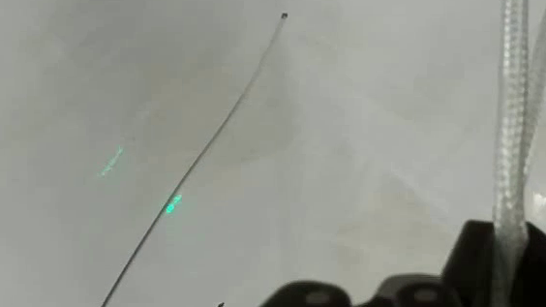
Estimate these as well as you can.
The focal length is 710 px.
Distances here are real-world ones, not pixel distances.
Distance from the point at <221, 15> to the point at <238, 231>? Straight line: 6.6 inches.
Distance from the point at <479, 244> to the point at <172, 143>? Straight line: 13.0 inches.
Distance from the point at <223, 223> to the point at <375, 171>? Straight line: 4.4 inches.
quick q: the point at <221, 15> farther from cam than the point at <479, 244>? yep
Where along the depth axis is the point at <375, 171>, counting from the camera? Close to 18.8 inches.
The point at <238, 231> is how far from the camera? Approximately 17.2 inches.
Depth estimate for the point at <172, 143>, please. Depth: 18.0 inches.
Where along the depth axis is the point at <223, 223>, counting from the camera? Roughly 17.2 inches from the viewpoint.
